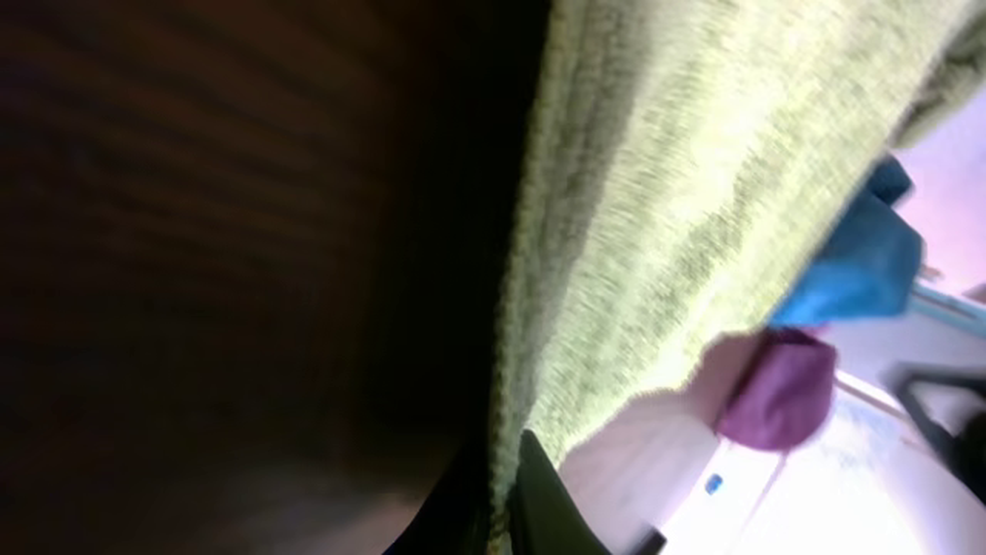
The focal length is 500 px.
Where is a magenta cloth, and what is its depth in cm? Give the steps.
Location: (778, 407)
Opposite edges: (757, 447), (816, 340)
Size in pixels = √((816 − 757)² + (447 − 340)²) = 122 px
True size ≈ 13.3 cm
Distance = focal length × true size ÷ size in pixels = 500 × 13.3 ÷ 122 = 54.5 cm
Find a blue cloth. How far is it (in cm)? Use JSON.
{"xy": [857, 279], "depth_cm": 38.9}
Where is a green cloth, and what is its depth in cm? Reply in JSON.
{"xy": [720, 105], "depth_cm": 11.6}
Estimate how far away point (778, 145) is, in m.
0.16
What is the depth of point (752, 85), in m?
0.12
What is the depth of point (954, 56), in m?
0.47
